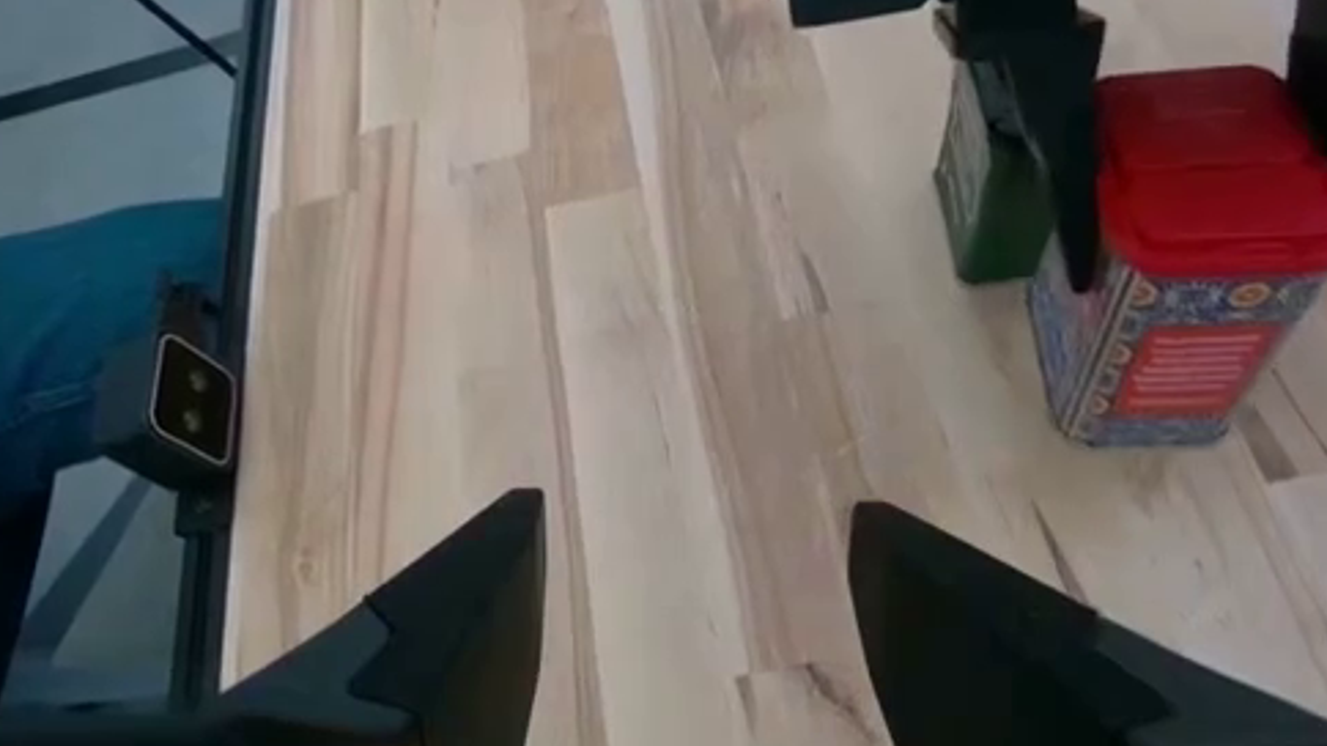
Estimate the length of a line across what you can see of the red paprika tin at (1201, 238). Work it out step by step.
True size ≈ 11.1 cm
Opposite edges: (1132, 446), (1259, 69)
Apparent size = √((1259 - 1132)² + (446 - 69)²) = 398 px
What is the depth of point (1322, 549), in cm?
26.8
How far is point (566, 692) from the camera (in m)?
0.297
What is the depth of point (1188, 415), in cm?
25.2
